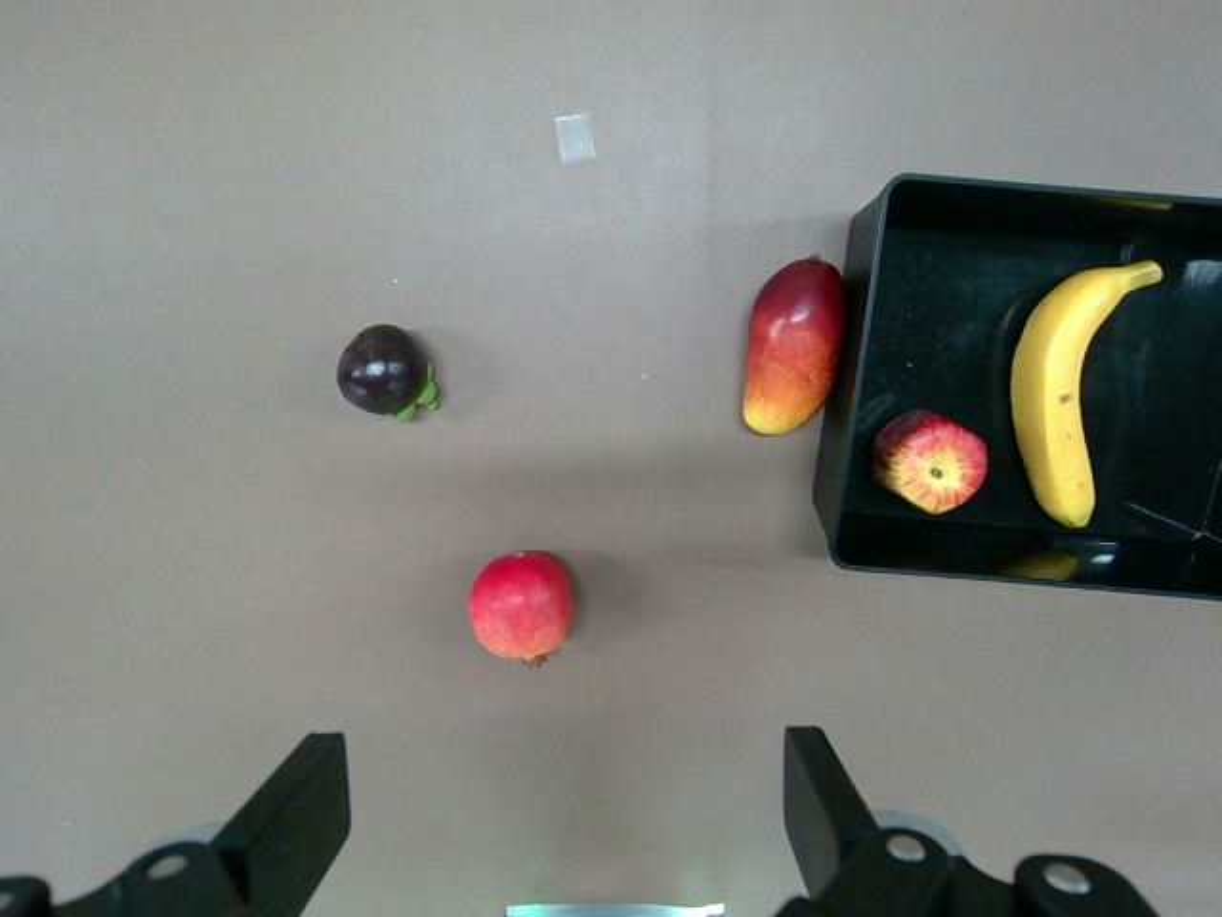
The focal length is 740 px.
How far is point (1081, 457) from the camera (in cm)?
51.8
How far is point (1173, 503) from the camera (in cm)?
55.8
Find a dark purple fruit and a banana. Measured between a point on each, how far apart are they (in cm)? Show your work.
Dark purple fruit: at (384, 373), depth ≈ 49.6 cm
Banana: at (1045, 373), depth ≈ 50.3 cm
Gap across the image ≈ 44.9 cm
Depth gap = 50.3 - 49.6 = 0.7 cm
Straight-line distance = √(gap across the image² + depth gap²) = √(44.9² + 0.7²) = 44.9 cm
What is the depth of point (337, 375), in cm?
51.0
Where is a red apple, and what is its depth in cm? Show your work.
Pixel: (930, 459)
Opposite edges: (880, 431), (978, 489)
Apparent size = √((978 - 880)² + (489 - 431)²) = 114 px
Physical size ≈ 7.6 cm
Depth = focal length · physical size / apparent size = 740 · 7.6 / 114 = 49.3 cm
